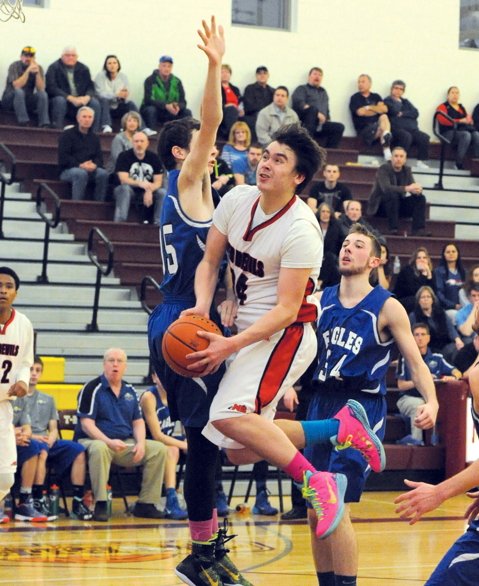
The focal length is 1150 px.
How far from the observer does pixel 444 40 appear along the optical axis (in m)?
18.2

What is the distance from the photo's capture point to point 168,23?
16.2m

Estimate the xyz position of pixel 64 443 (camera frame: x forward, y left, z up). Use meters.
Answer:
(9.48, 1.44, -1.24)

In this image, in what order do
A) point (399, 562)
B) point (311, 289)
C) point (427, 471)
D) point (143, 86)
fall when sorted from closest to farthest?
point (311, 289)
point (399, 562)
point (427, 471)
point (143, 86)

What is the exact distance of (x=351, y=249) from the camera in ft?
19.1

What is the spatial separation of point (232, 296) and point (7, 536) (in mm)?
4203

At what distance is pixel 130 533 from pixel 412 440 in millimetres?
3684

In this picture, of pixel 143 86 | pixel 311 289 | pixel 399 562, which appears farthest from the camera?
pixel 143 86

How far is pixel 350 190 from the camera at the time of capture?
1408 centimetres

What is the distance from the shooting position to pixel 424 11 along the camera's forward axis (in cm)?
1802

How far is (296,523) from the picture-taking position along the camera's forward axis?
941 centimetres

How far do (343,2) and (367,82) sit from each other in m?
1.46

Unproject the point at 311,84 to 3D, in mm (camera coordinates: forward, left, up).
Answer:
(16439, -1030, 2976)

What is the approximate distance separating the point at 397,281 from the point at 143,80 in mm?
5268

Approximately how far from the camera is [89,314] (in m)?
12.3

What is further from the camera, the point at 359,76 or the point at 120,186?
the point at 359,76

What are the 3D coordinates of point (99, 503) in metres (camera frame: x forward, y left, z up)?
(9.35, 1.13, -1.71)

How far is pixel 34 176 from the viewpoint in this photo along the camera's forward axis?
45.3ft

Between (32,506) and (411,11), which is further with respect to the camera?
(411,11)

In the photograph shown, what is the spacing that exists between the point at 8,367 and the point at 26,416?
1.83 metres

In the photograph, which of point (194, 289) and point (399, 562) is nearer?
point (194, 289)

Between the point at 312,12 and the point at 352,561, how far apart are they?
1301cm

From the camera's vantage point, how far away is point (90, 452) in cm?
944
